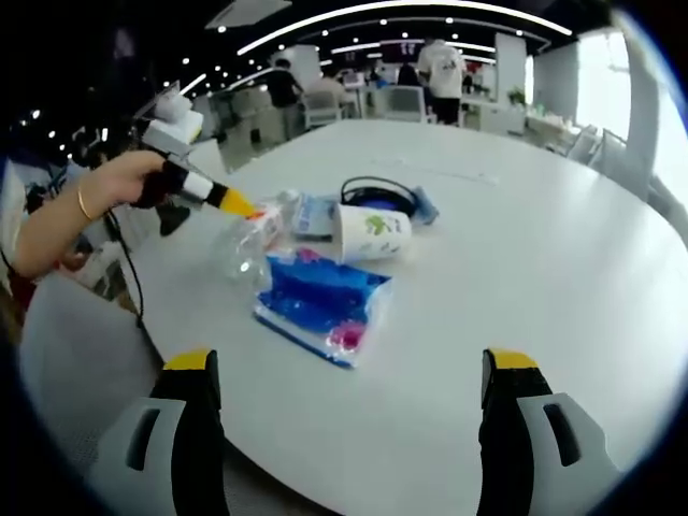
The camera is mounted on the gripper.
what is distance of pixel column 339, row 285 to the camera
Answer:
Pixel column 339, row 285 sits about 201 mm away.
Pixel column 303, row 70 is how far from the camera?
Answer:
Around 2527 mm.
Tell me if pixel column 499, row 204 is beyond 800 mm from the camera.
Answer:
no
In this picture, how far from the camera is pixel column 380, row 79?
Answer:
Estimated at 2549 mm.
